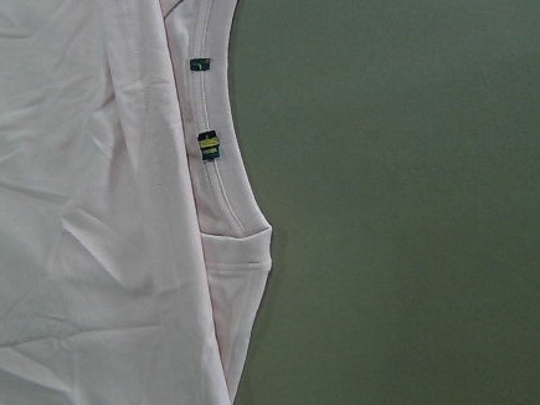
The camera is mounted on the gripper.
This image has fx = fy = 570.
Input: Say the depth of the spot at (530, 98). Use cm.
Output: 29.1 cm
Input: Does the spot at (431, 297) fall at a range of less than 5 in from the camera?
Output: no
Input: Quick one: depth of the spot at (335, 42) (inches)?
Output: 12.8 in
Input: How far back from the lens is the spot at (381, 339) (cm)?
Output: 31.8 cm
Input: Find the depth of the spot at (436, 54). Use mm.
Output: 306 mm
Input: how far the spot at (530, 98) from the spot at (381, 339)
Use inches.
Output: 6.0 in
